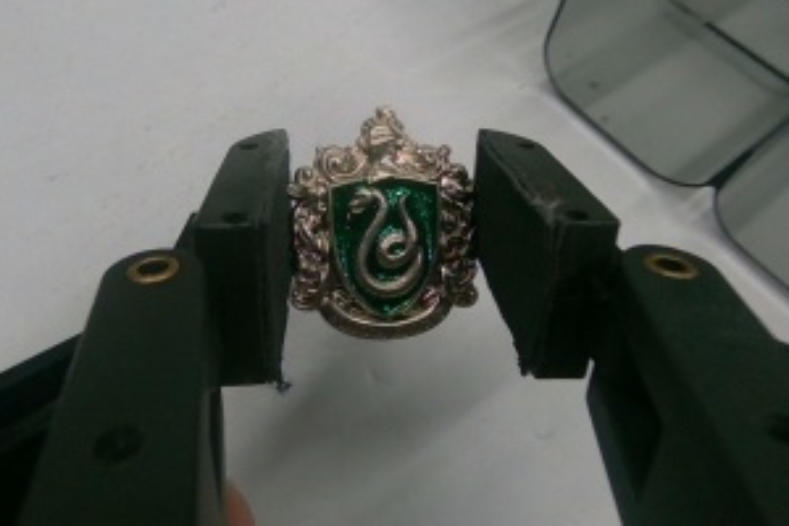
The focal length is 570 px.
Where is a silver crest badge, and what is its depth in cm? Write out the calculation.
Pixel: (382, 195)
Opposite edges: (296, 225), (470, 221)
Apparent span = √((470 − 296)² + (225 − 221)²) = 174 px
Real span ≈ 2.9 cm
Depth = focal length × real span / apparent span = 570 × 2.9 / 174 = 9.5 cm
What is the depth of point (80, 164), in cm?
14.6
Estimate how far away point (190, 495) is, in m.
0.044
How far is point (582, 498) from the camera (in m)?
0.115
